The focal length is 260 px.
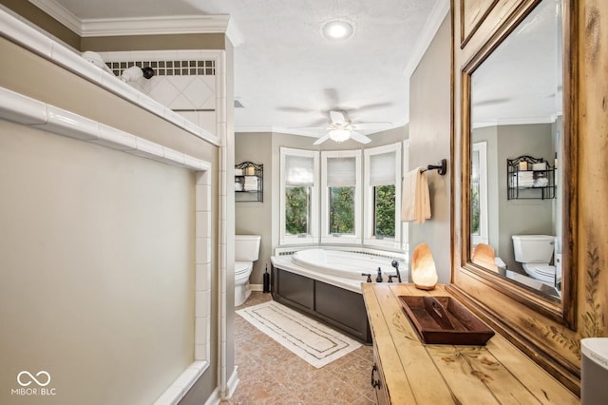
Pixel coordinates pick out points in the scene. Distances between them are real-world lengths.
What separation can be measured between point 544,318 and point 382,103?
2.83 meters

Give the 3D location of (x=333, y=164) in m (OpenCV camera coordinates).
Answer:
(0.51, -0.64, 4.38)

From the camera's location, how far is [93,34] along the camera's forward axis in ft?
6.09

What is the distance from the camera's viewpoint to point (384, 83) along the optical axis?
261cm

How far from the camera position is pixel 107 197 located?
0.93 m

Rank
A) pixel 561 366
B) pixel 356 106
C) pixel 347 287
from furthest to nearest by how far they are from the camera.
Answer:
pixel 356 106
pixel 347 287
pixel 561 366

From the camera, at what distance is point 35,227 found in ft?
2.34

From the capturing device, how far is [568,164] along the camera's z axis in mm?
650

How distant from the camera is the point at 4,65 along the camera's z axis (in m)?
0.60

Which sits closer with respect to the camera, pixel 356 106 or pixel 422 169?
pixel 422 169

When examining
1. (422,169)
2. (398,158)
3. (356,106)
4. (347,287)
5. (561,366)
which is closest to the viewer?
(561,366)

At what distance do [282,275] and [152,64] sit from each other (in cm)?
269

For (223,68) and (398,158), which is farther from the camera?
(398,158)

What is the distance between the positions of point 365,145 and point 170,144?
11.4ft

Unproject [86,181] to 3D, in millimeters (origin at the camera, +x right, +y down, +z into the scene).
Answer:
(-725, -71, 854)

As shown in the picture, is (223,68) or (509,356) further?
(223,68)

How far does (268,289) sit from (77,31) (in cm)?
349

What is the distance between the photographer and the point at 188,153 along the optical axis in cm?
139

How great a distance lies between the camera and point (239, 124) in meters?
3.91

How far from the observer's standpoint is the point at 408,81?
8.30 feet

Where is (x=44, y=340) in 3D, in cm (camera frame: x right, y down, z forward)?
(-74, 39, 73)

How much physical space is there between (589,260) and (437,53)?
1.54 metres

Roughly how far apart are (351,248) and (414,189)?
2597mm
